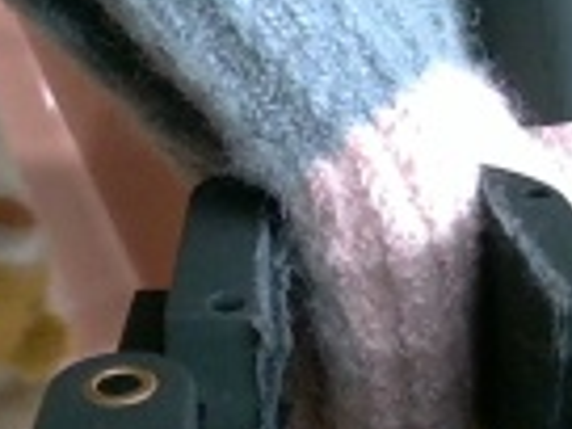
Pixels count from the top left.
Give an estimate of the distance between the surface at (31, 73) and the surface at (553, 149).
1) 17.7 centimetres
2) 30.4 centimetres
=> 1
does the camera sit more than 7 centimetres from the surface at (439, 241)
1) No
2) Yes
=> 2
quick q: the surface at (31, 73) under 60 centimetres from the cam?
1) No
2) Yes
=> 2
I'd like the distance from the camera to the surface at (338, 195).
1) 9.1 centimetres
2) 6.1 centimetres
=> 1
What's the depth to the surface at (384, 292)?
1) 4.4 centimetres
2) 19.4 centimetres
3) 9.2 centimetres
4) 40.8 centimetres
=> 3
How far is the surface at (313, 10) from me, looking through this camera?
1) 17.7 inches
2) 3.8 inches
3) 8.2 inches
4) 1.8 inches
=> 2
